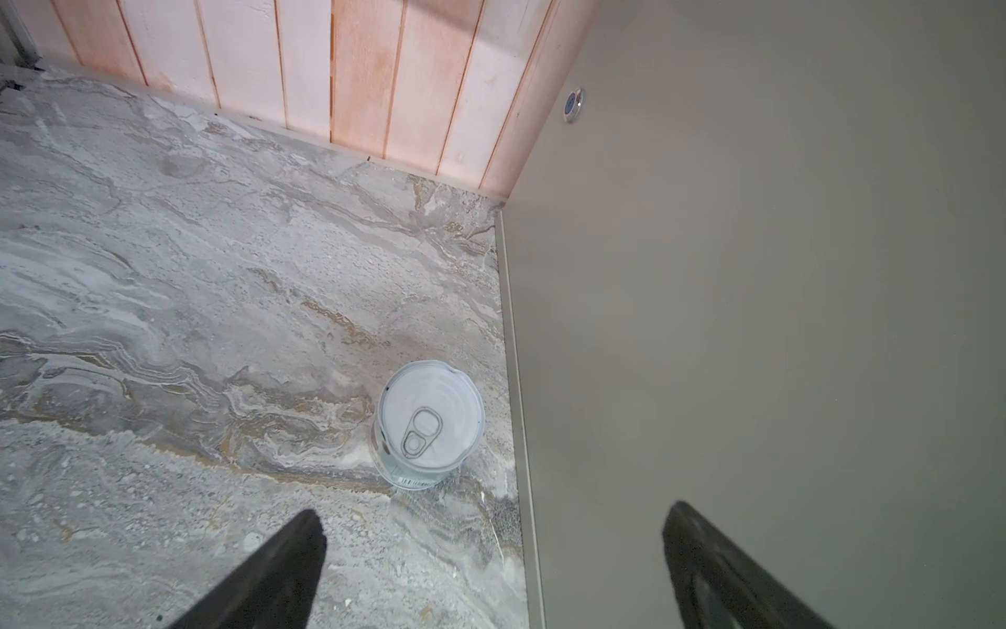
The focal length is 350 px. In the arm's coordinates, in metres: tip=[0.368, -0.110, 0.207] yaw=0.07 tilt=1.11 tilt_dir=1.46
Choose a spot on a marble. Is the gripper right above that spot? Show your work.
Marble: at (232, 271)
Where the gripper would land: (390, 567)
Error right in the picture: about -0.165 m
Error up in the picture: about 0.199 m
Picture right, in the arm's axes = (cos(yaw), sin(yaw)) = (cos(0.07), sin(0.07)) = (0.998, 0.070)
Picture up, in the arm's axes = (-sin(yaw), cos(yaw)) = (-0.070, 0.998)
Move = error right * picture right + error up * picture up = -0.165 * (0.998, 0.070) + 0.199 * (-0.070, 0.998) = (-0.179, 0.187) m
Target = tip + move = (0.368, -0.110) + (-0.179, 0.187) = (0.189, 0.077) m
Distance to move = sqrt((-0.179)^2 + 0.187^2) = 0.259 m
Lined up (within 0.02 m)? 0.259 >= 0.02, so no
